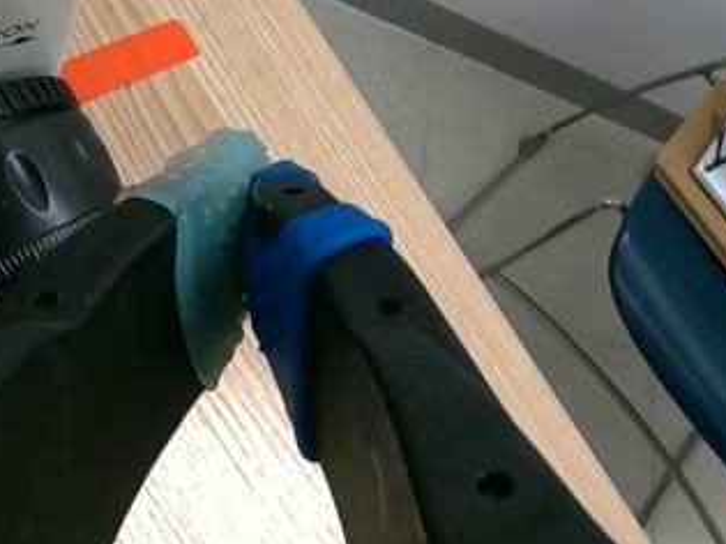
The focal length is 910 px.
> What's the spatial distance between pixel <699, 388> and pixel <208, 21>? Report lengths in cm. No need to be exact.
71 cm
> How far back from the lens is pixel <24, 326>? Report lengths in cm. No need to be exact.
8 cm
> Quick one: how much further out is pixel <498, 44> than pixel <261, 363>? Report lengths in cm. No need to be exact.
111 cm
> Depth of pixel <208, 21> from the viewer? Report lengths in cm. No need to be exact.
41 cm
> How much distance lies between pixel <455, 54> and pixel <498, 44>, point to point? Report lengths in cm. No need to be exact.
8 cm
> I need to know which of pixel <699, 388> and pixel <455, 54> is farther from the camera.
Pixel <455, 54>
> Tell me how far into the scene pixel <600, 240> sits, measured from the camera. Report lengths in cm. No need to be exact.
157 cm
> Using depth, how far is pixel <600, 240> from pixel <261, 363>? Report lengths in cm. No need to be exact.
128 cm
